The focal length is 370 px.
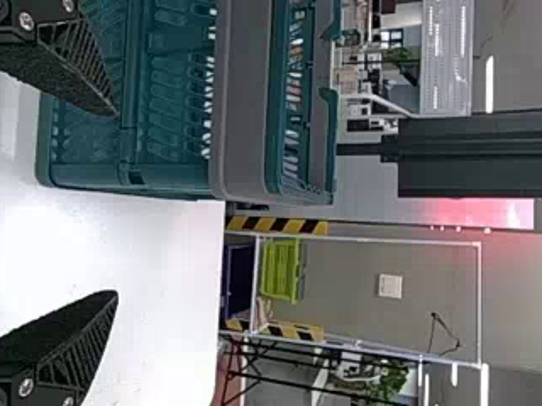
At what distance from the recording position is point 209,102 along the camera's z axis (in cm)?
30.9

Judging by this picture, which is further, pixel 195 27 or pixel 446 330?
pixel 446 330

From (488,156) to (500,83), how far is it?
176.89 inches

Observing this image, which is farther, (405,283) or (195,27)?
(405,283)

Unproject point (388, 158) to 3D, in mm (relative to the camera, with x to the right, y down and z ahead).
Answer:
(461, -177, 1454)

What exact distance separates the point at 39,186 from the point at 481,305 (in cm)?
216.2

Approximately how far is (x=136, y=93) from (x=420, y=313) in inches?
81.95

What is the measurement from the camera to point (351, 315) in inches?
84.56

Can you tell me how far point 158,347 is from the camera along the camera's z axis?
0.551m

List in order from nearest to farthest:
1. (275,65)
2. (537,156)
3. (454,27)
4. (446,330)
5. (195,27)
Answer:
(275,65), (195,27), (537,156), (454,27), (446,330)

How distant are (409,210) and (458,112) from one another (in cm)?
72.0

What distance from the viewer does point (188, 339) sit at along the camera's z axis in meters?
0.639

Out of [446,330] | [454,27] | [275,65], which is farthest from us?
[446,330]

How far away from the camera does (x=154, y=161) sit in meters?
0.318

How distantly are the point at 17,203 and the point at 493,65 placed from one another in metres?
6.319

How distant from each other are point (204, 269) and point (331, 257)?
1630mm

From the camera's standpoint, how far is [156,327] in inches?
21.47

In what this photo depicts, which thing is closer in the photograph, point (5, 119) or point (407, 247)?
point (5, 119)

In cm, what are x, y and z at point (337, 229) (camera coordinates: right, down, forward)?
(40.0, 15.7, 222.0)

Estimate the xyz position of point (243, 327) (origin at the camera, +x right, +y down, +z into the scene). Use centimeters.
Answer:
(-15.7, 69.7, 205.7)

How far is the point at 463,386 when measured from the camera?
14.719 ft

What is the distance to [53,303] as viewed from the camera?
36.9 centimetres

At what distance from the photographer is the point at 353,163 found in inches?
86.50
